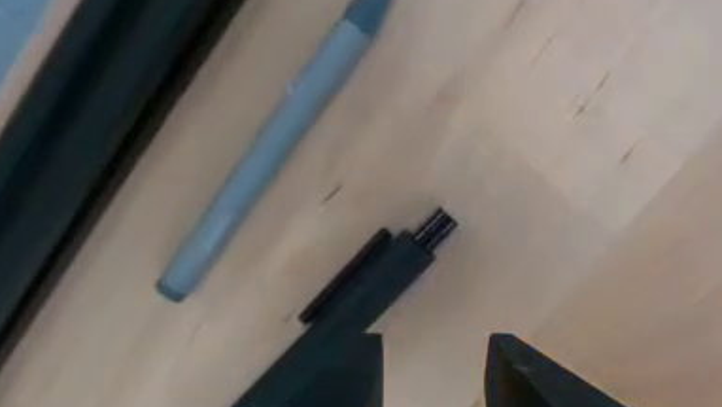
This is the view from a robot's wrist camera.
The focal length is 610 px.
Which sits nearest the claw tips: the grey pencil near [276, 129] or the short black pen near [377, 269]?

The short black pen.

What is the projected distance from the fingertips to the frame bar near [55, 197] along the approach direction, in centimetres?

3.0cm.

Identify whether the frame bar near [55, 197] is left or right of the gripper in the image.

Left.

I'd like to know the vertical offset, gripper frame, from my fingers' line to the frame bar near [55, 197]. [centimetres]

2.3cm up.

